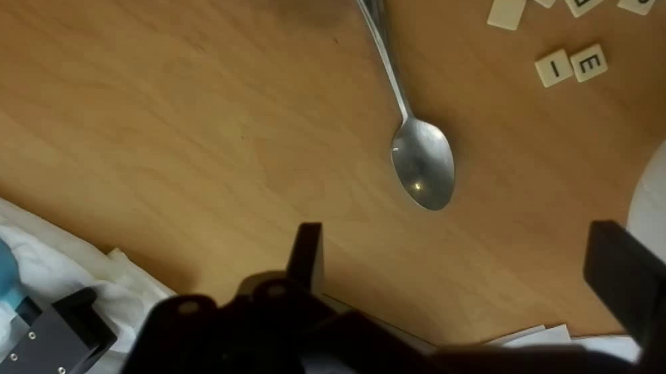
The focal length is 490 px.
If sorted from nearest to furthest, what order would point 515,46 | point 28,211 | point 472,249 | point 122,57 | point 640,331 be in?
point 640,331 → point 515,46 → point 122,57 → point 472,249 → point 28,211

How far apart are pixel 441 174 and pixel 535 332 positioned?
6.97 inches

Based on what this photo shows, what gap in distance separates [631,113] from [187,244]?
341 millimetres

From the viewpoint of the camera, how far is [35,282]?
409mm

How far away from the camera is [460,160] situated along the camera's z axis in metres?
0.34

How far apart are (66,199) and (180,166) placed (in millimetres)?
103

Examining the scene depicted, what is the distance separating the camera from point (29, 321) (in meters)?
0.41

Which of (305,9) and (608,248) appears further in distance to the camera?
(305,9)

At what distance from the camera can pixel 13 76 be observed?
14.03 inches

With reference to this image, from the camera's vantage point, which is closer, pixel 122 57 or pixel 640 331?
pixel 640 331

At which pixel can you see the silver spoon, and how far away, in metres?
(422, 161), 0.334 metres

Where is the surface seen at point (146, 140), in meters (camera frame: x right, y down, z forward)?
(-0.135, -0.034, 0.366)

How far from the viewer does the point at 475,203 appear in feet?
1.17

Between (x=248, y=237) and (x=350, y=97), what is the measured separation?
144 millimetres

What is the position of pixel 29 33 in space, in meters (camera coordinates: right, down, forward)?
(-0.201, -0.103, 0.340)

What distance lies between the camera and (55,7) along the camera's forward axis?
32.9 centimetres

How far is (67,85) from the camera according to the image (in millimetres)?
354

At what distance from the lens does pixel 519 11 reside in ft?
0.94
